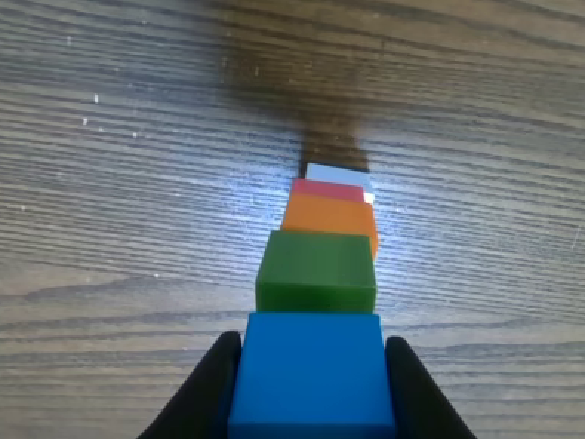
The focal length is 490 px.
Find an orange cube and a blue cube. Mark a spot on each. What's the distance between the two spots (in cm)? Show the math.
Orange cube: pixel (331, 218), depth ≈ 13.5 cm
Blue cube: pixel (313, 371), depth ≈ 7.9 cm
Offset in the image plane ≈ 2.5 cm
Depth offset = 13.5 − 7.9 = 5.6 cm
Total distance = √(offset in the image plane² + depth offset²) = √(2.5² + 5.6²) = 6.1 cm
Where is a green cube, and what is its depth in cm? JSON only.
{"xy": [316, 275], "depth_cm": 10.5}
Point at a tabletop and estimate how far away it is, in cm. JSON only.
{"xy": [15, 163], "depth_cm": 20.4}
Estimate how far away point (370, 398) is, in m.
0.075
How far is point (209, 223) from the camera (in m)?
0.211
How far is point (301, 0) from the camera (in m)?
0.177
